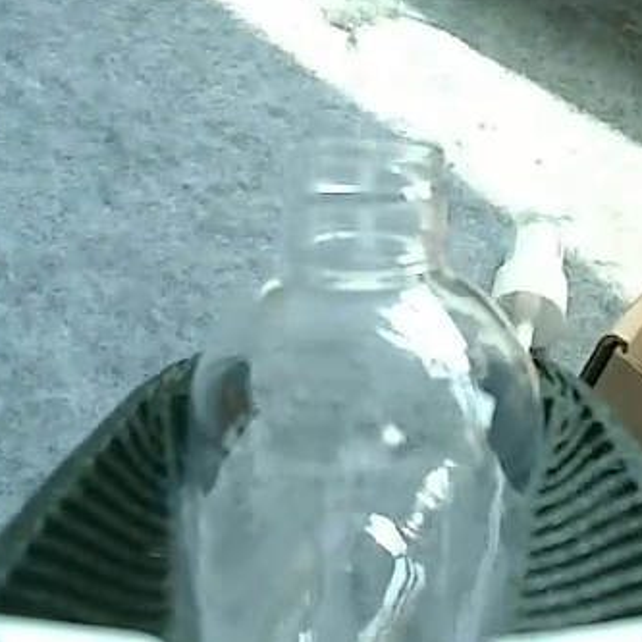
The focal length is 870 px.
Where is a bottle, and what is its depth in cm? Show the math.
Position in the image: (365, 417)
Endpoints: (189, 403), (538, 403)
Apparent size = 538 − 189 = 349 px
Physical size ≈ 4.4 cm
Depth = focal length × physical size / apparent size = 870 × 4.4 / 349 = 11.0 cm
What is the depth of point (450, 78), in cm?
35.2
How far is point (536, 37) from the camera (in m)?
0.387
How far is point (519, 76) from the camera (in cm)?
36.2
